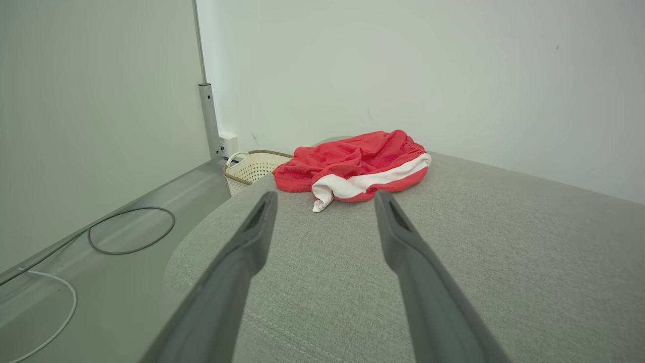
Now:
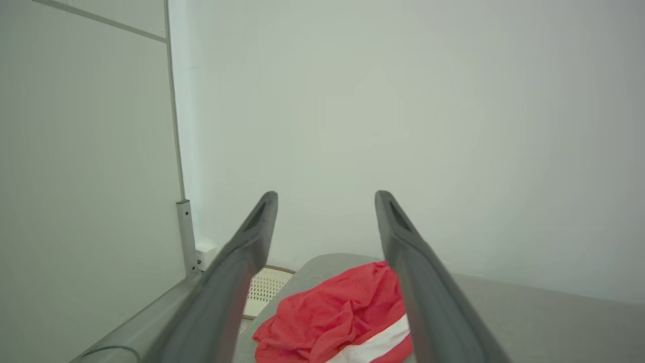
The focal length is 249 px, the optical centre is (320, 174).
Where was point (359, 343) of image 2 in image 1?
[363, 174]
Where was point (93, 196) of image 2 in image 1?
[123, 65]
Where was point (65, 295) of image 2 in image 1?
[108, 154]
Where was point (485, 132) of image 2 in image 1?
[520, 19]
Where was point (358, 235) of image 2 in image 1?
[371, 125]
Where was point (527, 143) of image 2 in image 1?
[562, 34]
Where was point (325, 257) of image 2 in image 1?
[338, 137]
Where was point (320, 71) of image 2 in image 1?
out of view
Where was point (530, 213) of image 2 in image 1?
[546, 111]
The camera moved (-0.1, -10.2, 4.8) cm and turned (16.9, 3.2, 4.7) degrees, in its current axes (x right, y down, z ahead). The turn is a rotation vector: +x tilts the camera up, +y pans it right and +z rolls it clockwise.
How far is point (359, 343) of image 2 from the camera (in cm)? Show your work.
Match in image 1: (363, 174)
Lens distortion: small
With the camera's turn undone = (363, 174) rotated by (-16.9, -3.2, -4.7) degrees = (353, 246)
Parallax in y = 246 - 343 = -97 px
Pixels from centre = 246 - 174 = 72 px
Depth = (focal length · move down - pixels from centre · move ahead) / parallax = (249 · (-10.2) - 72 · 4.8) / (-97) = (-2539.8 - 345.6) / (-97) = -2885.4 / (-97) = 29.7 cm
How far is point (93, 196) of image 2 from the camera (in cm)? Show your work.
Match in image 1: (123, 65)
Lens distortion: too large to triangulate
Depth by eye ≈ 57.0 cm
